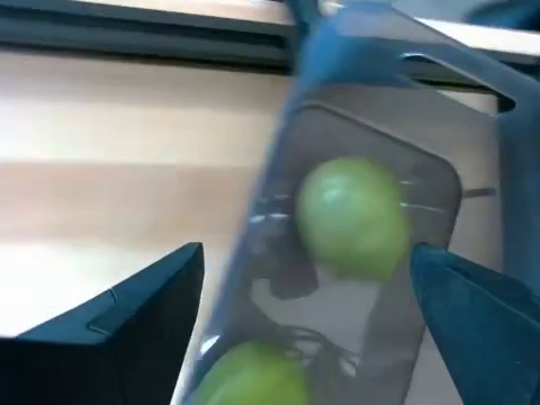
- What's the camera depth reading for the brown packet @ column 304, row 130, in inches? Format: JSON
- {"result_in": null}
- Where in the image do you see a round green lime, and how far from the camera (in inches)? Format: JSON
- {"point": [354, 216], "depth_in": 6.7}
- Is the surface at column 34, row 106 less than 5.1 inches from the camera? Format: JSON
- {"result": false}
